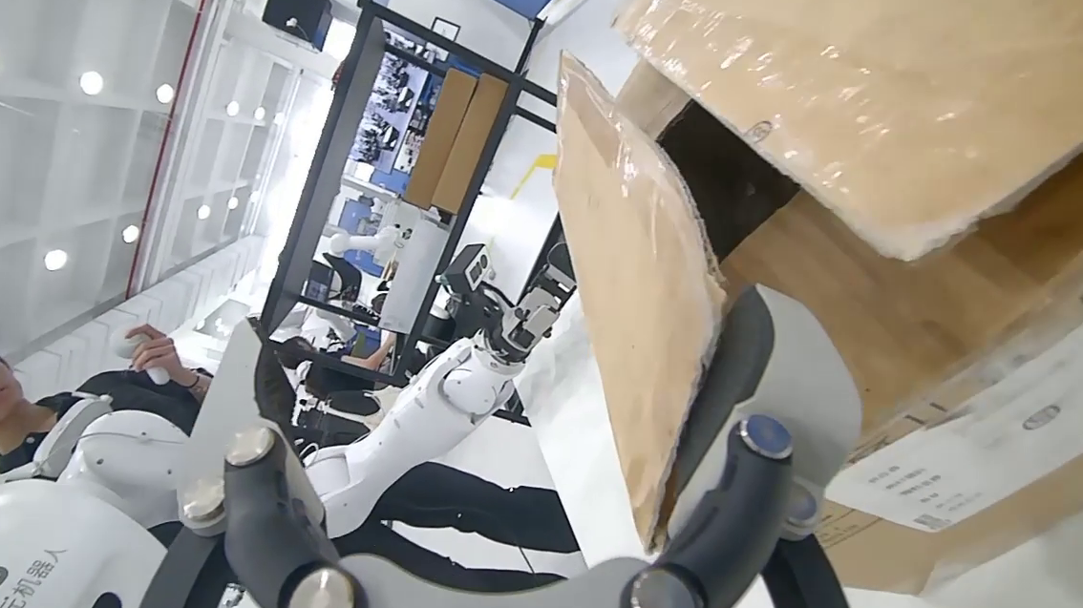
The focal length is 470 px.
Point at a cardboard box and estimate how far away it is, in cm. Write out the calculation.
Location: (457, 90)
Endpoints: (414, 205), (464, 72)
Size in the image = √((464 − 414)² + (205 − 72)²) = 142 px
Physical size ≈ 29.2 cm
Depth = focal length × physical size / size in the image = 470 × 29.2 / 142 = 96.6 cm
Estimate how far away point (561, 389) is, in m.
0.61
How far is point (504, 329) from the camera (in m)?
0.56
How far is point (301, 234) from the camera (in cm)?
99.1
